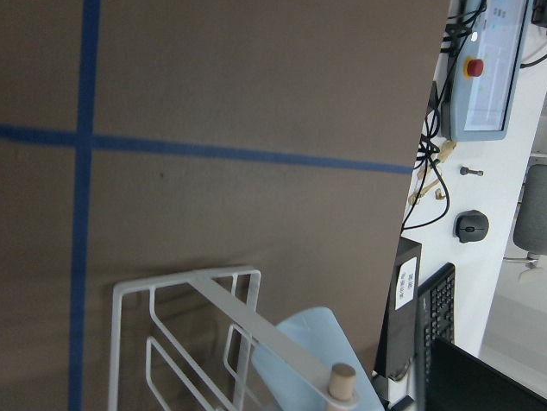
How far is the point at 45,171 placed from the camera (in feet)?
0.840

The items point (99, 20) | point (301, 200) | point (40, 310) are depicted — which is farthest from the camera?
point (301, 200)

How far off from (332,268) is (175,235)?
210 mm

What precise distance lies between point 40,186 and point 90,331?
11.7 cm

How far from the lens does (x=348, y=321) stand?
513mm

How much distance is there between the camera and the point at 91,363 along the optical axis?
30.8 cm

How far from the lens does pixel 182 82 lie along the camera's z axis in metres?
0.298

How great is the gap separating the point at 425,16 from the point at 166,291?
1.343ft

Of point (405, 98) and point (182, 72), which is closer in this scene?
point (182, 72)

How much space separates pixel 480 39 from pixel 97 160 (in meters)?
0.671

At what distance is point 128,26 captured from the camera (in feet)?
0.869

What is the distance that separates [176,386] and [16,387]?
0.129 m

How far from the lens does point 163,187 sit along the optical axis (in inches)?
12.19

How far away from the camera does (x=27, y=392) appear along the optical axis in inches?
11.14

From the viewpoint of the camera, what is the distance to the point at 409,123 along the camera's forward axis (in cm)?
48.8

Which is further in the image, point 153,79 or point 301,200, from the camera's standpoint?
point 301,200

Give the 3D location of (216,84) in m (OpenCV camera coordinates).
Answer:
(-0.045, -0.096, 0.315)

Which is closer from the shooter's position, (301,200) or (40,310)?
(40,310)

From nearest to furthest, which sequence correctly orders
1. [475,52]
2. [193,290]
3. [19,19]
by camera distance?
[19,19], [193,290], [475,52]

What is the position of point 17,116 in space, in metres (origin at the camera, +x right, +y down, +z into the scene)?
(-0.154, -0.053, 0.240)

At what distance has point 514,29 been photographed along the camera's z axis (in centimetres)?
74.8

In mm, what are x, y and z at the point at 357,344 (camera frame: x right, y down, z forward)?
(114, 188, 539)

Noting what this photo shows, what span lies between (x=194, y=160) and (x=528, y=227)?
1.973m
